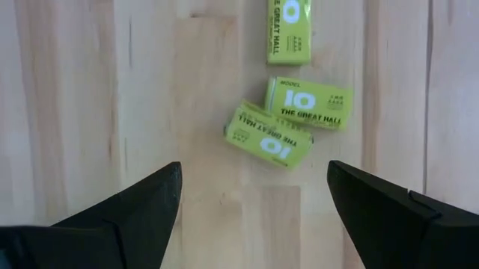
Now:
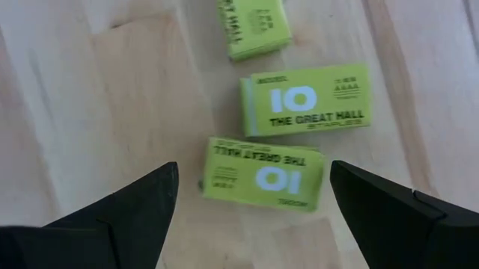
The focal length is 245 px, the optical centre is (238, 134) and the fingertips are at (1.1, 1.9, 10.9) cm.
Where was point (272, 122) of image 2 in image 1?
[282, 111]
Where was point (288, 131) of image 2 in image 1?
[291, 119]
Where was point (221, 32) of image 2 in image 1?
[264, 41]
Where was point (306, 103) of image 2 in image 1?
[307, 105]
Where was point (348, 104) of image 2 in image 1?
[333, 113]
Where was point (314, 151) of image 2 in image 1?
[305, 138]
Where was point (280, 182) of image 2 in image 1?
[275, 149]
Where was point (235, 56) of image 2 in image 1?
[270, 61]
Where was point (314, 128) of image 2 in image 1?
[308, 122]
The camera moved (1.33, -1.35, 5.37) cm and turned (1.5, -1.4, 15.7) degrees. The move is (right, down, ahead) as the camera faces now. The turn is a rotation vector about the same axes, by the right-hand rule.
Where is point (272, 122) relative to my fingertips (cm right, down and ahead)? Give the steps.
Match in image 1: (282, 111)
Lens distortion: small, but there's too little parallax to triangulate reliably
Depth by eye: about 10.7 cm
Right of the camera = (x - centre x) * depth / focal length = (272 - 238) * 10.7 / 245 = 1.5 cm
Down from the camera = (y - centre y) * depth / focal length = (122 - 134) * 10.7 / 245 = -0.5 cm
Offset = (right, down, depth) - fingertips = (1.5, -0.5, 10.7) - (1.1, 1.9, 10.9) = (0.4, -2.4, -0.2) cm
Is that point where the fingertips would close? no
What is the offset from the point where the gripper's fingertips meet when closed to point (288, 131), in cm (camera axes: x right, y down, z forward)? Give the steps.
Match in image 1: (291, 119)
Lens distortion: small
With the camera's turn undone = (291, 119) rotated by (-1.5, 1.4, -15.7) degrees = (292, 111)
Parallax in y = 111 - 131 = -20 px
Pixels from centre = 111 - 134 = -23 px
Depth = (focal length * move down - pixels from centre * move ahead) / parallax = (245 * (-1.35) - (-23) * 5.37) / (-20) = (-330.75 - (-123.51)) / (-20) = -207.24 / (-20) = 10.4 cm
Right of the camera = (x - centre x) * depth / focal length = (288 - 238) * 10.4 / 245 = 2.1 cm
Down from the camera = (y - centre y) * depth / focal length = (131 - 134) * 10.4 / 245 = -0.1 cm
Offset = (right, down, depth) - fingertips = (2.1, -0.1, 10.4) - (1.1, 1.9, 10.9) = (1.0, -2.0, -0.5) cm
Is that point where the fingertips would close? no
